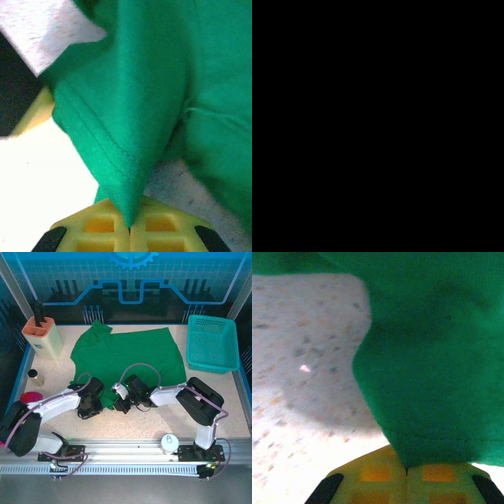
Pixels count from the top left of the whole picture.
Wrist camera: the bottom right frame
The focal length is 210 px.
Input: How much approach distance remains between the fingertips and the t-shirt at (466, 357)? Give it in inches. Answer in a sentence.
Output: Ignoring sideways offset, the t-shirt at (466, 357) is ahead of the fingertips along the gripper's axis by 0.3 inches.
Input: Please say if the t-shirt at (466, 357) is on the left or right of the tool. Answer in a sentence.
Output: Compared with the jaws, the t-shirt at (466, 357) is off to the right.
